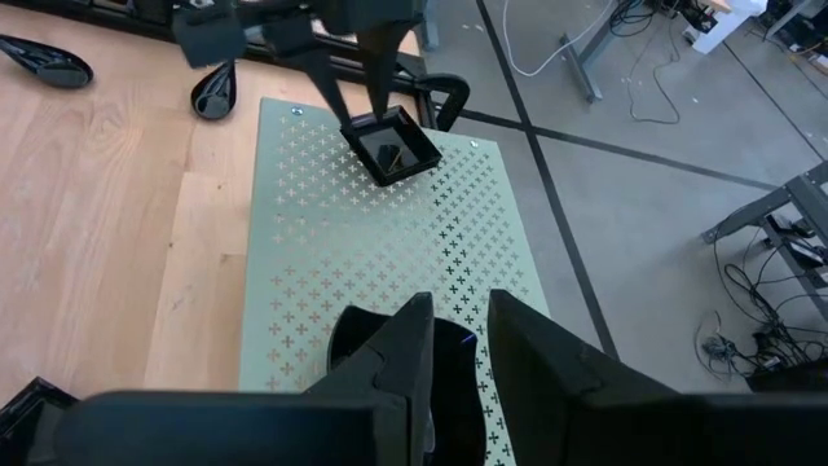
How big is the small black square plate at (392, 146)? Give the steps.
Actual size ≈ 6.5 cm
Edge pixels: (368, 114), (413, 174)
Size in the image = √((413 - 368)² + (174 - 114)²) = 75 px
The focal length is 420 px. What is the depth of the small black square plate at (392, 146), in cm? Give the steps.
Depth = focal length × actual size / size in the image = 420 × 6.5 / 75 = 36.4 cm
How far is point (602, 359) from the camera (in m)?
0.068
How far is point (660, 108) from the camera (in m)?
3.052
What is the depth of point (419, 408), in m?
0.071
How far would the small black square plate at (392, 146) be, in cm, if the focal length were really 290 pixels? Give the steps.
Depth = focal length × actual size / size in the image = 290 × 6.5 / 75 = 25.1 cm
